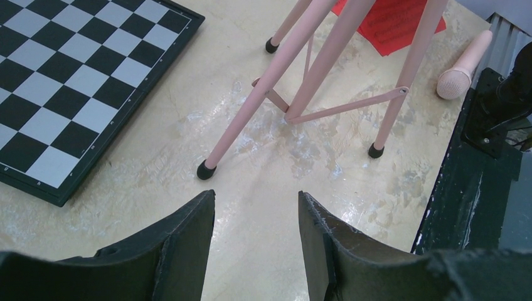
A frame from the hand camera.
Tell me which way, left or right, the TCP should go for the black-and-white chessboard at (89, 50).
left
Tell me the distance from the camera to the black-and-white chessboard. Answer in inches. A rough figure will do. Say it as you would aloud.
fourteen inches
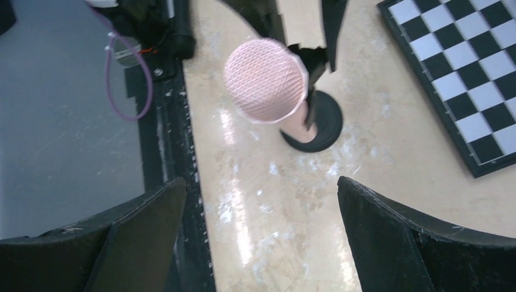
Tell me which way, left or right, the TCP should go for the black-and-white chessboard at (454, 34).
right
Tell me the distance from the camera to the black-and-white chessboard. Answer in inches. A rough figure will do. Say it as you would aloud.
sixteen inches
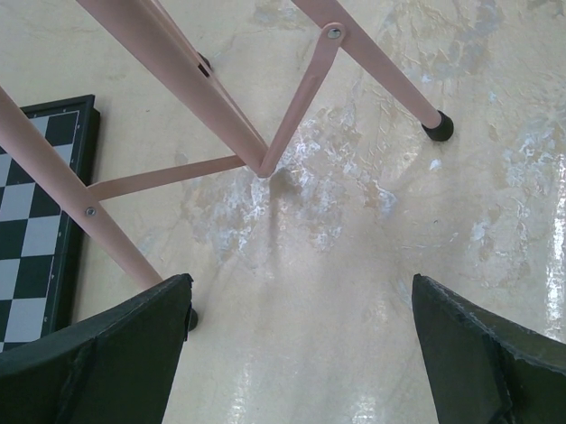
Tell me which way, left or right, the TCP should go for the black-and-white chessboard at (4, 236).
left
Tell me the distance from the camera to the black-and-white chessboard. Answer in inches. A rough figure will do. Say it as you would aloud.
fourteen inches
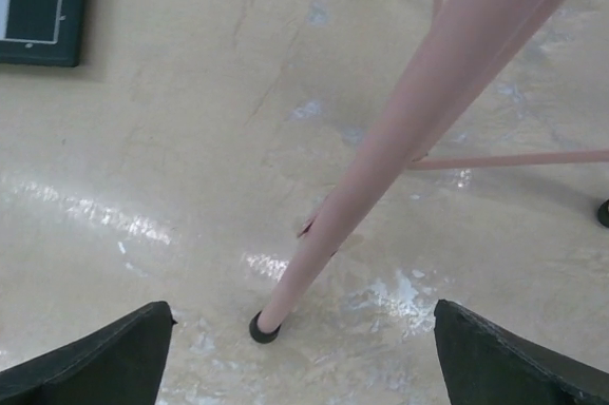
Tell me which way, left or right, the TCP should go for the black-and-white chessboard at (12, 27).
left
Tell me the distance from the camera to the black-and-white chessboard. Answer in inches. A rough figure will do. Say it as you would aloud.
twelve inches
